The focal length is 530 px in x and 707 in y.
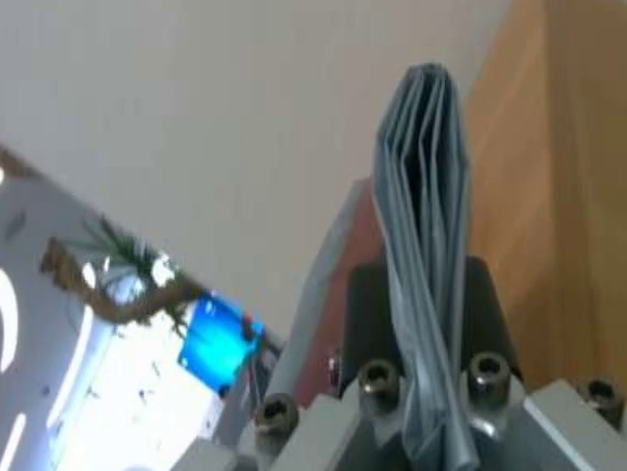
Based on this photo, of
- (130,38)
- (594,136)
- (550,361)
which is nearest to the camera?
(550,361)

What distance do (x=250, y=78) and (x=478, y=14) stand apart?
22.5cm

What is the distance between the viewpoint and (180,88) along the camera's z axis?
559 mm

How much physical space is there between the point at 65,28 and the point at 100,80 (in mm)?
50

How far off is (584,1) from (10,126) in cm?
63.4

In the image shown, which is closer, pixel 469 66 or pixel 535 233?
pixel 535 233

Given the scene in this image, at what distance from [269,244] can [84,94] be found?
0.777 feet

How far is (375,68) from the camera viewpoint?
0.48 metres

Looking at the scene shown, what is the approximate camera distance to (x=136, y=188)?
64.1 centimetres

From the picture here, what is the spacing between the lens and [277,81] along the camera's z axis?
51.8 centimetres

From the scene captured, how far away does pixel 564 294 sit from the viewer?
13.6 centimetres

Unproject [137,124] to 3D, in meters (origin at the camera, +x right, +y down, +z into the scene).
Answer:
(-0.191, -0.092, 0.598)

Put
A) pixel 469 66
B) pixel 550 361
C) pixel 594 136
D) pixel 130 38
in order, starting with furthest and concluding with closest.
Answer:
pixel 130 38
pixel 469 66
pixel 594 136
pixel 550 361

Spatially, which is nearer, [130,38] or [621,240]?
[621,240]

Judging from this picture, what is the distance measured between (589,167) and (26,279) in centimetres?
506.3

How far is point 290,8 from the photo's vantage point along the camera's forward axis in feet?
1.58

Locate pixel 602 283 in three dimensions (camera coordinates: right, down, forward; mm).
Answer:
(83, 11, 145)

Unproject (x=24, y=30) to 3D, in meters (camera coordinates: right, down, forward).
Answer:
(-0.308, -0.165, 0.591)

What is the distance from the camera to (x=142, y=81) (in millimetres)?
570

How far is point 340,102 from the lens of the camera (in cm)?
50.6

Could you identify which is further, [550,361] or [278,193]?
[278,193]

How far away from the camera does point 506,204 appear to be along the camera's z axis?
208 millimetres

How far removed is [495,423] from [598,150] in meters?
0.14
